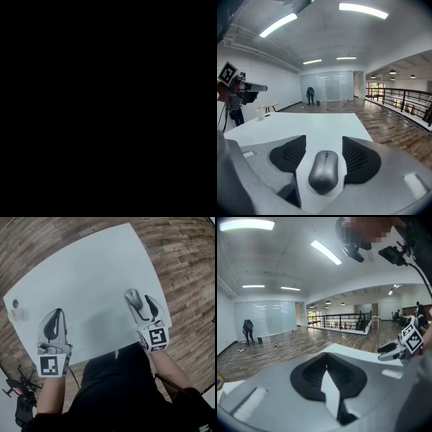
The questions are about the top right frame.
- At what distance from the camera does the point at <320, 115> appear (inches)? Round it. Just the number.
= 17
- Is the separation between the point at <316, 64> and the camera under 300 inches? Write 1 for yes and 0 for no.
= 1
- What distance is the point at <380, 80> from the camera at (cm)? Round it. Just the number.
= 404
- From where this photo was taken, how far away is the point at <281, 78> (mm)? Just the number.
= 2833
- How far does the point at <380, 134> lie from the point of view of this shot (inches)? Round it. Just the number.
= 39
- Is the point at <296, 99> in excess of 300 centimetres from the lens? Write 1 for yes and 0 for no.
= 1
